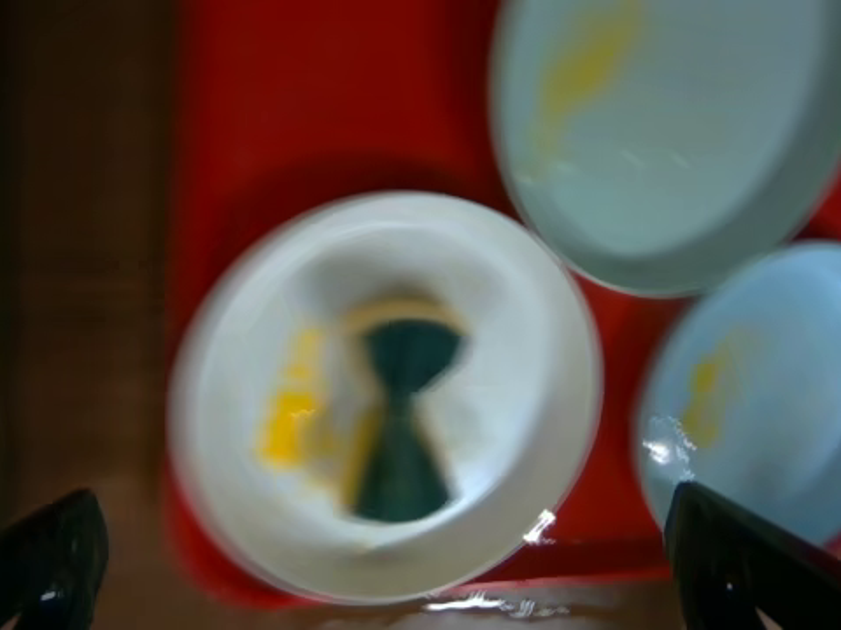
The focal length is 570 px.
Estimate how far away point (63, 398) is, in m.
0.229
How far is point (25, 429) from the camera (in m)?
0.227
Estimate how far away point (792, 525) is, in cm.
34.8
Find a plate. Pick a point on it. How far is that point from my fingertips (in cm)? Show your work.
Where the fingertips would meet: pixel (385, 517), depth ≈ 9.5 cm
Plate: pixel (382, 244), depth ≈ 24.5 cm
Forward = object depth - fingertip depth = 24.5 - 9.5 = 15.0 cm
Right of the fingertips ≈ -0.3 cm
Down from the fingertips ≈ -6.5 cm
Straight-line distance = sqrt(forward^2 + right^2 + down^2) = sqrt(15.0^2 + (-0.3)^2 + (-6.5)^2) = 16.4 cm
